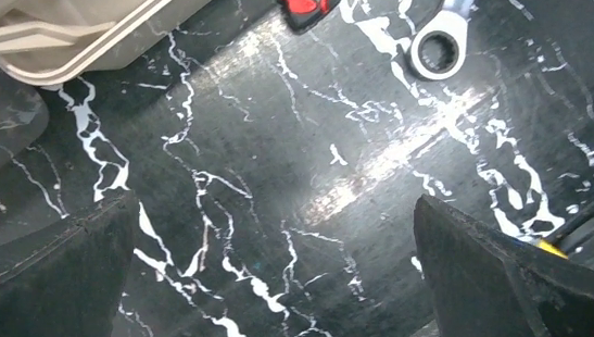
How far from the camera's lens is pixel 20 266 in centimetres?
8.4

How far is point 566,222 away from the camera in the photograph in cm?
33.3

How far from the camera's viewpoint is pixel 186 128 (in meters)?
0.300

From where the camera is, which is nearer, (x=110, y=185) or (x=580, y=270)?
(x=580, y=270)

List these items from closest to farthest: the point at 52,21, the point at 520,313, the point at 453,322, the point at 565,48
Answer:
the point at 520,313
the point at 453,322
the point at 52,21
the point at 565,48

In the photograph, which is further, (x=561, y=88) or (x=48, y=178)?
(x=561, y=88)

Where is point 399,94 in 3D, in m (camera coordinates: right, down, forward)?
(0.067, -0.049, 0.311)

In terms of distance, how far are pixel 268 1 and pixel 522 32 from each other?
17.2 cm

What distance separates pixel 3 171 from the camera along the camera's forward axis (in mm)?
292

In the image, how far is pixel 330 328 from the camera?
0.324 metres

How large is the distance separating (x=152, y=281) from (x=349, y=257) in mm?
131

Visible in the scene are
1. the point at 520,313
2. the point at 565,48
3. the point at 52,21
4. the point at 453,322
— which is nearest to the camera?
the point at 520,313

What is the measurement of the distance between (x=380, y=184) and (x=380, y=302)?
0.081m

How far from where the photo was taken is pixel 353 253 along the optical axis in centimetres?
32.0

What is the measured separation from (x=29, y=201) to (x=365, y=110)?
0.225 m

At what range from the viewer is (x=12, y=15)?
6.99 inches

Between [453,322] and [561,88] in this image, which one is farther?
[561,88]

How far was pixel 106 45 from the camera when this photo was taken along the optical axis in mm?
187

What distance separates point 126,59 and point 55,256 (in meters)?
0.194

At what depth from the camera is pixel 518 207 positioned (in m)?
0.328

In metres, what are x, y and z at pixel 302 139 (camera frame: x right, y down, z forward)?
(0.003, -0.019, 0.308)

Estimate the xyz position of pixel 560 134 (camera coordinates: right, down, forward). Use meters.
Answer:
(0.181, -0.024, 0.325)

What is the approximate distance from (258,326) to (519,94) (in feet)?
0.773
